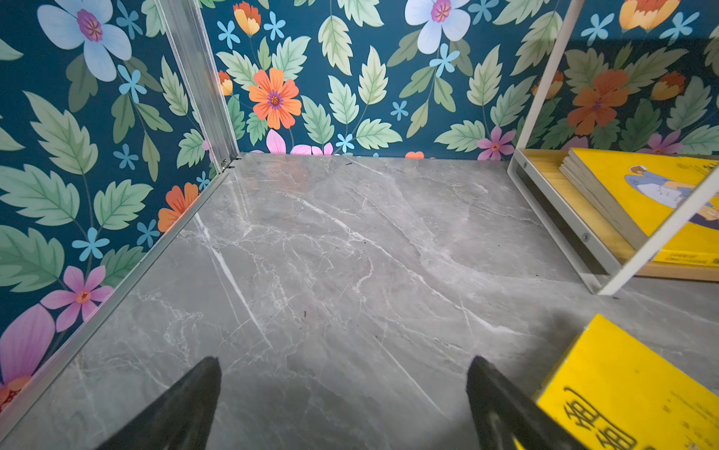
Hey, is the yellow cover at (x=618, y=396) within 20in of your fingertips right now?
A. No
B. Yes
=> B. Yes
